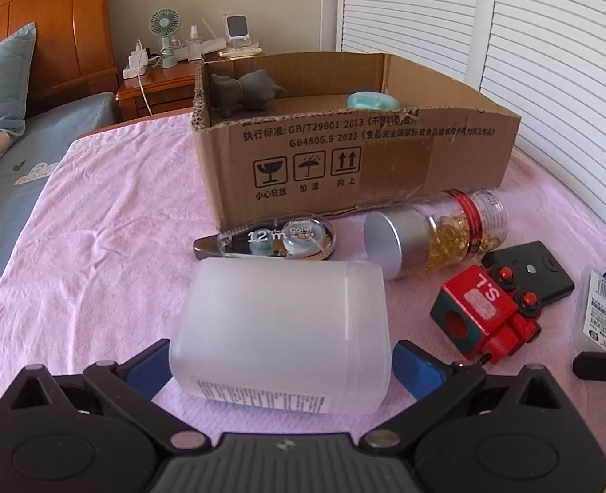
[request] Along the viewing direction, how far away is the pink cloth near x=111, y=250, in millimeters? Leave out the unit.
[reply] 206
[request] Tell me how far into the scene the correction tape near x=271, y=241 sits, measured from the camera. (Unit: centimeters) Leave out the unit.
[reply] 20.0
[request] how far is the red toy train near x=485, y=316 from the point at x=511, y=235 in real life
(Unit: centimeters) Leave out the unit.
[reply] 12.8
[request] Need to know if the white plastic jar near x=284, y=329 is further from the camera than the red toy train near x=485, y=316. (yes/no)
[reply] No.
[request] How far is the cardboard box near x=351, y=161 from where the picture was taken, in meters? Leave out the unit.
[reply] 0.205
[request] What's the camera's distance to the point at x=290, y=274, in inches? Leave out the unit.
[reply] 5.4
